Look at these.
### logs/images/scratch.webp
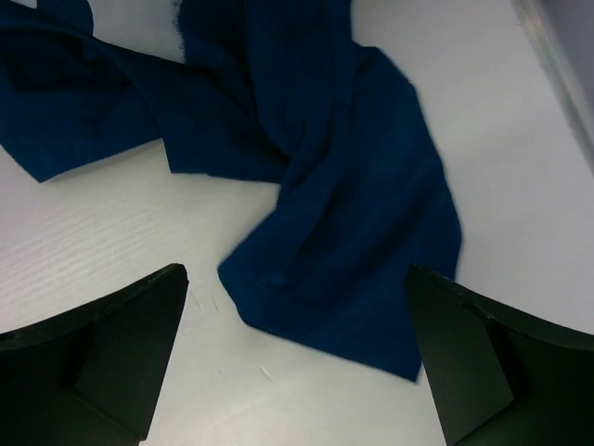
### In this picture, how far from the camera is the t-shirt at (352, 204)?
roughly 23 cm

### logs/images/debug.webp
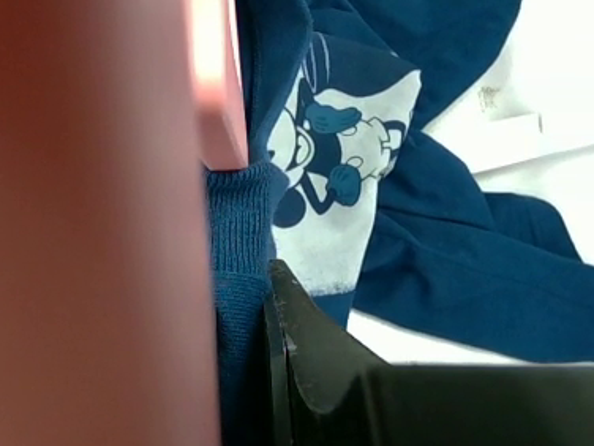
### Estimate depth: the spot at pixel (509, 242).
roughly 38 cm

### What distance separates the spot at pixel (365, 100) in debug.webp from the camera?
roughly 37 cm

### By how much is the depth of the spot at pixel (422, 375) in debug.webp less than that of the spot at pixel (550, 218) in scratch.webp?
21 cm

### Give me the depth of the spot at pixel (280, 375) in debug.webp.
roughly 8 cm

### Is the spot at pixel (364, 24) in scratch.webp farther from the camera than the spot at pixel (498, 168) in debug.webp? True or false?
false

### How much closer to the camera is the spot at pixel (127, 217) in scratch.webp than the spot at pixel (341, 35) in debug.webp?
16 cm

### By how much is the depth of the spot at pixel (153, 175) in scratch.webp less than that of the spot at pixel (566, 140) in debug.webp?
19 cm

